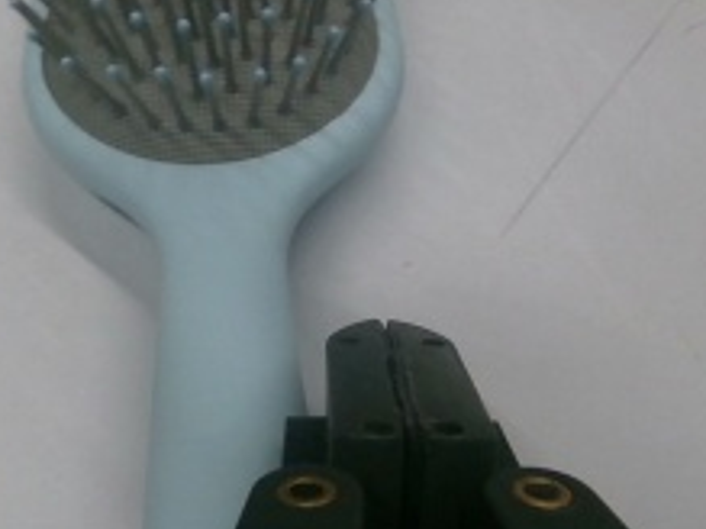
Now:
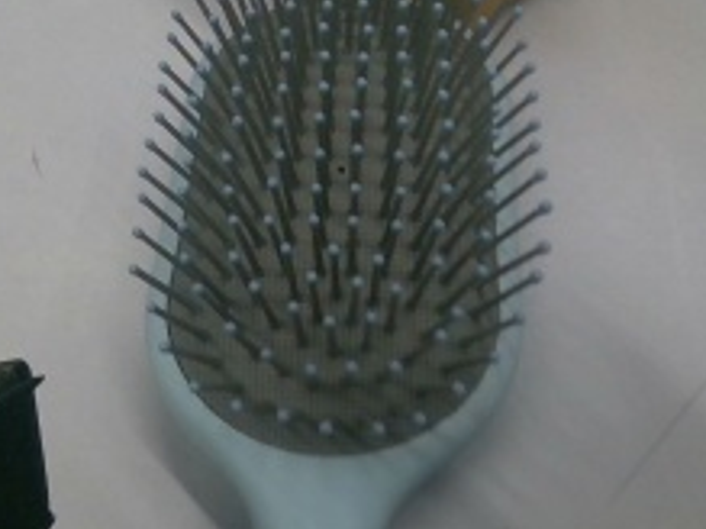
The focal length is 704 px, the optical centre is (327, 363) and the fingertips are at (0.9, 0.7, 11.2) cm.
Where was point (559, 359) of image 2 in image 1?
[438, 123]
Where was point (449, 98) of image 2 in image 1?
out of view
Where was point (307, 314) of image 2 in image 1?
[185, 28]
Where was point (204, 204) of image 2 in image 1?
out of view
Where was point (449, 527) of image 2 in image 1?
[349, 265]
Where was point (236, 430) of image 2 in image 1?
[118, 150]
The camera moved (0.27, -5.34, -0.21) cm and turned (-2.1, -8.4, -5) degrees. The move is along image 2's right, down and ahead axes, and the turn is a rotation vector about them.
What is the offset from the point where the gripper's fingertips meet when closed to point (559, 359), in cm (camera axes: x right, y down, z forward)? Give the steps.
In image 1: (438, 123)
Lens distortion: small
Corrected for the turn = (438, 123) rotated by (2.1, 8.4, 5) degrees = (572, 100)
Disparity in y = 100 - 359 = -259 px
Pixels from centre = 100 - 363 = -263 px
Depth = (focal length · move down - pixels from centre · move ahead) / disparity = (704 · (-5.34) - (-263) · (-0.21)) / (-259) = (-3759.36 - 55.23) / (-259) = -3814.59 / (-259) = 14.7 cm
Right of the camera = (x - centre x) · depth / focal length = (559 - 327) · 14.7 / 704 = 4.8 cm
Down from the camera = (y - centre y) · depth / focal length = (359 - 363) · 14.7 / 704 = -0.1 cm
Offset = (right, down, depth) - fingertips = (4.8, -0.1, 14.7) - (0.9, 0.7, 11.2) = (3.9, -0.8, 3.5) cm
Between the fingers? no
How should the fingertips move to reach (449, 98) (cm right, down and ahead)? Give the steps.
In image 1: out of view, so can't triangulate
Depth ≈ 11.7 cm
Right of the camera = (x - centre x) · depth / focal length = (449 - 327) · 11.7 / 704 = 2.0 cm
Down from the camera = (y - centre y) · depth / focal length = (98 - 363) · 11.7 / 704 = -4.4 cm
Offset = (right, down, depth) - fingertips = (2.0, -4.4, 11.7) - (0.9, 0.7, 11.2) = (1.1, -5.1, 0.5) cm
Between the fingers? no
